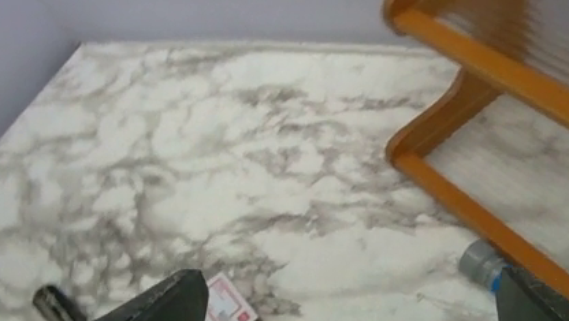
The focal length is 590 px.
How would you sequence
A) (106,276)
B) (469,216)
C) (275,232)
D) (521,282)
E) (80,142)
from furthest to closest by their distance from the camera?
(80,142), (106,276), (275,232), (469,216), (521,282)

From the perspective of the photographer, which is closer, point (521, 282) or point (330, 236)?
point (521, 282)

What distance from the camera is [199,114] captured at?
74.7 centimetres

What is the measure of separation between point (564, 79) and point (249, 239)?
1.084ft

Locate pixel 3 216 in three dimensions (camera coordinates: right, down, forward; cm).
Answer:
(-33.0, 6.9, 75.8)

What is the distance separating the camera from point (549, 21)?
0.42 meters

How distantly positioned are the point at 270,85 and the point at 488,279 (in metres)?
0.39

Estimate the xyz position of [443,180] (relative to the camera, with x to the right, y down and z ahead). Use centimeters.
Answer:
(14.1, 1.8, 51.2)

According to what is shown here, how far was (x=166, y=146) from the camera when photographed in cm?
73.0

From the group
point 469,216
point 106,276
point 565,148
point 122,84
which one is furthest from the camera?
point 122,84

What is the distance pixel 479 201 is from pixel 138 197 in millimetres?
378

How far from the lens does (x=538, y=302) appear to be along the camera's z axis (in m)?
0.10

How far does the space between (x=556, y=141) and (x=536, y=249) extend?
11.7cm

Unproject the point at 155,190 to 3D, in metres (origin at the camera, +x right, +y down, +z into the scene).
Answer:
(-0.140, 0.035, 0.686)

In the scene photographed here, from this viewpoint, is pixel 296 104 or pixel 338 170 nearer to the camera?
pixel 338 170

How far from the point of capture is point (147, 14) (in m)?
0.86

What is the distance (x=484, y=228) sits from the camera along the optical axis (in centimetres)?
46.3

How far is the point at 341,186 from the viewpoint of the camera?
0.59 metres

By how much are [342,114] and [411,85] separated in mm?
81

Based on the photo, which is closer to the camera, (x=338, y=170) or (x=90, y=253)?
(x=338, y=170)

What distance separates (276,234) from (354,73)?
222 millimetres

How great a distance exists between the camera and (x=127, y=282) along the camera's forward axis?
612mm

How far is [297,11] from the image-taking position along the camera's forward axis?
2.389 ft
